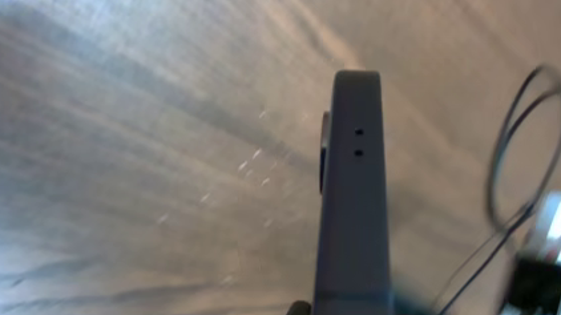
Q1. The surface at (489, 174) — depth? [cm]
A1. The camera is 43.8 cm from the surface at (489, 174).

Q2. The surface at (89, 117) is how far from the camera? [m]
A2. Depth: 0.195 m.

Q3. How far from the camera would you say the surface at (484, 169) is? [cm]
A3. I'd estimate 42.8 cm.

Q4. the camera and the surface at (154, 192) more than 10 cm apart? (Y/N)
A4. Y

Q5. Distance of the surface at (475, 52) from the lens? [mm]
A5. I'd estimate 352 mm.

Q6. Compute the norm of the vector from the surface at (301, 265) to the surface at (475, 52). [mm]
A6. Straight line: 228 mm.

